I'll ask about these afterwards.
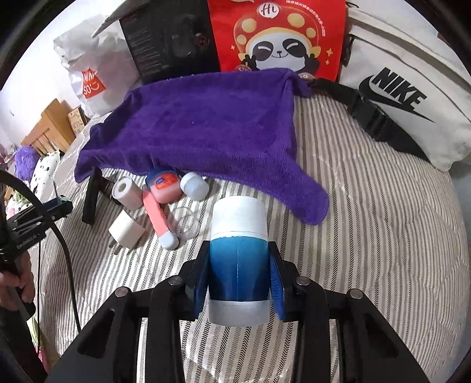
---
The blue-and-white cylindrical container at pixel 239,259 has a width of 3.4 centimetres.
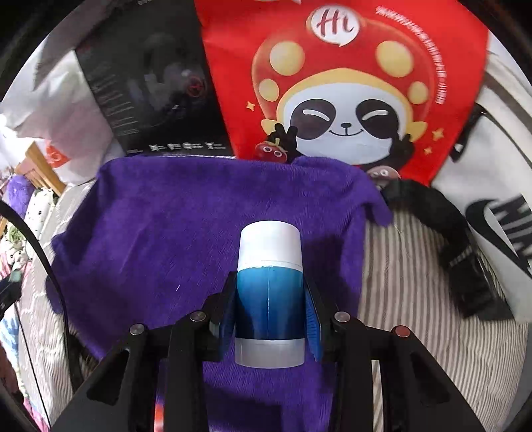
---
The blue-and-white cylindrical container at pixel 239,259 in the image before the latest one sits 9.0 centimetres from the camera.
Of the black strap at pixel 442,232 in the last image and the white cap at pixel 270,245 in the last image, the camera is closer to the white cap.
